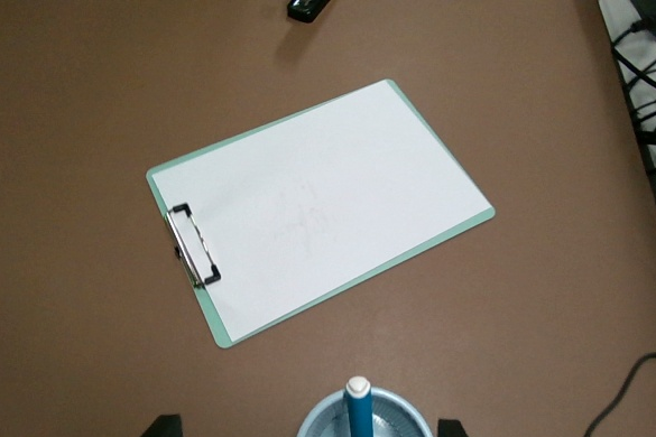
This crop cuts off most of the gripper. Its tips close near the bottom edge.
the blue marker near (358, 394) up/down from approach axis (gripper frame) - Down 2.6 centimeters
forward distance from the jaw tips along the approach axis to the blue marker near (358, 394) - 9.3 centimeters
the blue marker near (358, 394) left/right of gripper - Right
